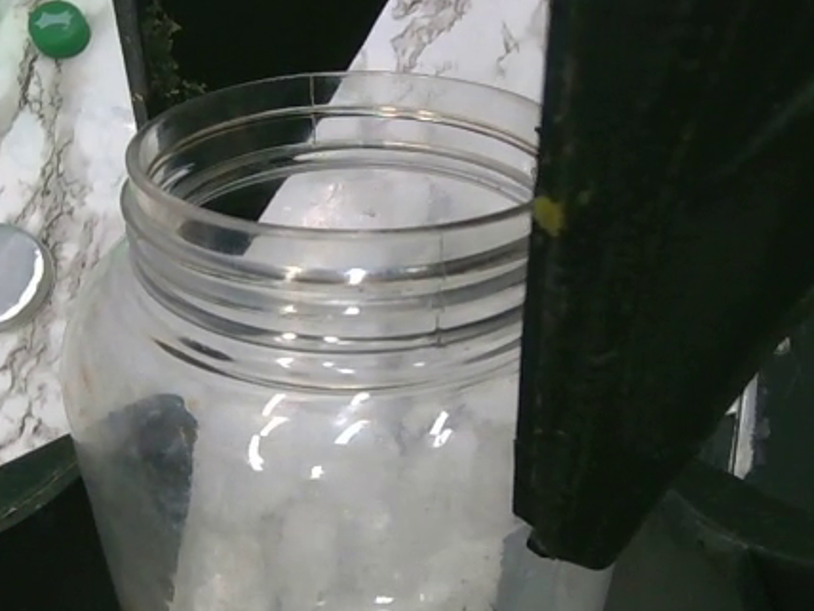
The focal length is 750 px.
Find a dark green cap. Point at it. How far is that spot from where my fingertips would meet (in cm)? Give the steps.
Where the fingertips would meet: at (370, 392), depth ≈ 14.9 cm
Dark green cap: at (58, 23), depth ≈ 39.3 cm
Ahead = object depth − fingertip depth = 39.3 − 14.9 = 24.4 cm
Right of the fingertips ≈ -17.7 cm
Down from the fingertips ≈ -16.5 cm
Straight-line distance = √(ahead² + right² + down²) = √(24.4² + (-17.7)² + (-16.5)²) = 34.4 cm
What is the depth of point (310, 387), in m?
0.063
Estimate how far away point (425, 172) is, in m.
0.105
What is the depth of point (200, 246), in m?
0.064
